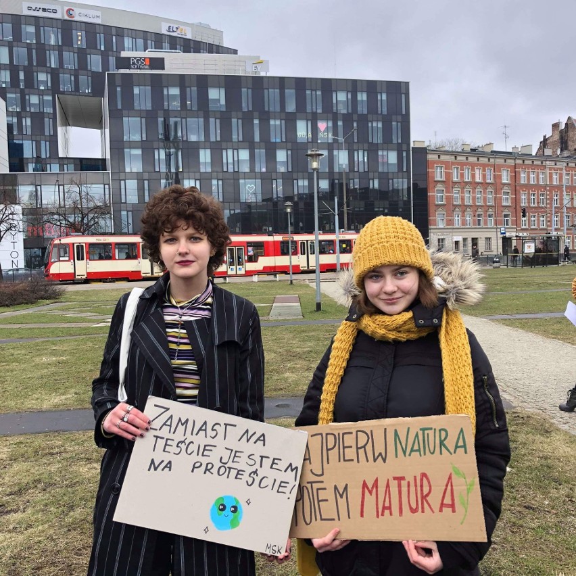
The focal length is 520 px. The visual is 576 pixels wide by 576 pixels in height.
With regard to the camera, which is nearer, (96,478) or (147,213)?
(147,213)

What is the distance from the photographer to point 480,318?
48.3 ft

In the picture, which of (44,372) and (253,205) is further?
(253,205)

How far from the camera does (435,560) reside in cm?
179

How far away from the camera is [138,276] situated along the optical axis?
39281 millimetres

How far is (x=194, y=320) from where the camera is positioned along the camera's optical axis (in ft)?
7.27

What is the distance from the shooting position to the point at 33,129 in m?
74.7

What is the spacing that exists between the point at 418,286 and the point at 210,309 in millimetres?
882

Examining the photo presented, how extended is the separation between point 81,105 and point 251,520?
86118 millimetres

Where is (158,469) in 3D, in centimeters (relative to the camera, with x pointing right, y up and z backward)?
(-50, -70, -202)

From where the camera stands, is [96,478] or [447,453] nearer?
[447,453]

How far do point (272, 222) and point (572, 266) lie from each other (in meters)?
32.0

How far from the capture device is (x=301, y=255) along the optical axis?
44156mm

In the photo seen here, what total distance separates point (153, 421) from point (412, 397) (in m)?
0.99

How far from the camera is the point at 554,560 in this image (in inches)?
124

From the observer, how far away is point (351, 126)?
63.6 m

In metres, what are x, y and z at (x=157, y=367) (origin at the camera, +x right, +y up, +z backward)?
(-0.52, -0.32, -2.09)

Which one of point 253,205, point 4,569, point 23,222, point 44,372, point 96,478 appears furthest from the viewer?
point 253,205

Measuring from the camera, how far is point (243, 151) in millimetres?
61625

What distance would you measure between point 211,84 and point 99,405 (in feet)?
209

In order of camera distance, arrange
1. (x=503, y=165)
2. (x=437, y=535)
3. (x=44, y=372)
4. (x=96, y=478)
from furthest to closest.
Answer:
1. (x=503, y=165)
2. (x=44, y=372)
3. (x=96, y=478)
4. (x=437, y=535)

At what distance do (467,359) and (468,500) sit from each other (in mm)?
486

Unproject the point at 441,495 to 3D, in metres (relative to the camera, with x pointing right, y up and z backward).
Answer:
(0.54, -0.73, -1.84)
